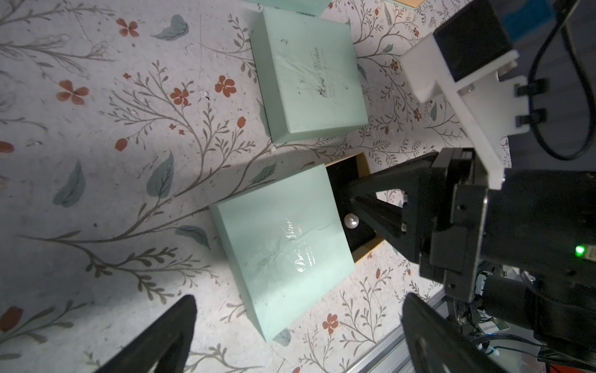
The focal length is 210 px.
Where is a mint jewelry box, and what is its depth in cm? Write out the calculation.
Location: (284, 245)
Edges: (285, 178), (327, 292)
Size in pixels = sqrt((327 - 285)^2 + (292 - 178)^2) = 121 px
Physical size: about 9.1 cm
Depth = focal length * physical size / size in pixels = 210 * 9.1 / 121 = 15.8 cm
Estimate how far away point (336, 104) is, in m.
0.187
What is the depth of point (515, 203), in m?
0.107
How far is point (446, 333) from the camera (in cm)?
6.9
